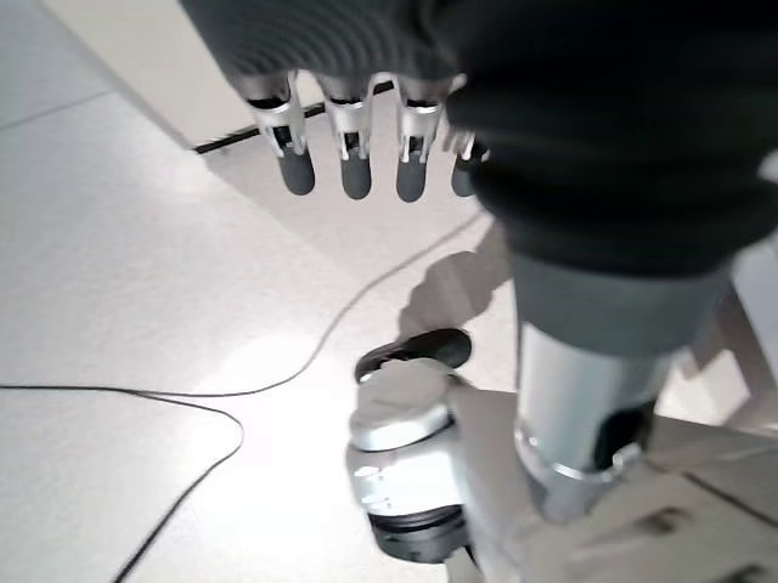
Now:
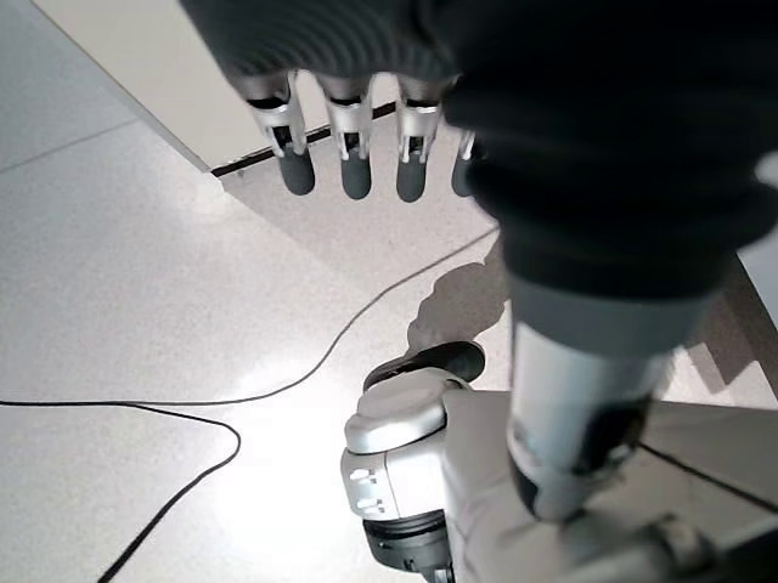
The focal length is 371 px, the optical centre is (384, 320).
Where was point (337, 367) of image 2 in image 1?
[327, 353]
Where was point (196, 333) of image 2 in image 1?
[182, 317]
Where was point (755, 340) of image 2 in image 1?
[728, 330]
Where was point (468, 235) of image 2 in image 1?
[458, 221]
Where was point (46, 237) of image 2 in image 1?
[19, 214]
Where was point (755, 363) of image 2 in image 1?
[727, 352]
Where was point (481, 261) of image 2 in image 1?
[473, 250]
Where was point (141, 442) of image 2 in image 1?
[128, 427]
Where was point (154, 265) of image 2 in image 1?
[136, 246]
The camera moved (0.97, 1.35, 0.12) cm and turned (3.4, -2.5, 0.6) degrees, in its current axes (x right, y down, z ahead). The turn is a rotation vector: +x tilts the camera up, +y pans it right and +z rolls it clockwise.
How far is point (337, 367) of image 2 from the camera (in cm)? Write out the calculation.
Same point in image 1: (327, 353)
Lens distortion: small
Corrected for the turn = (327, 353) rotated by (-3.4, 2.5, -0.6) degrees = (344, 376)
Shift in y = 376 − 367 = 9 px, too small to triangulate
Estimated depth ≈ 57.5 cm
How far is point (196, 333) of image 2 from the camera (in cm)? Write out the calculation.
Same point in image 1: (182, 317)
Lens distortion: small
Corrected for the turn = (182, 317) rotated by (-3.4, 2.5, -0.6) degrees = (202, 341)
Shift in y = 341 − 333 = 8 px, too small to triangulate
Estimated depth ≈ 58.9 cm
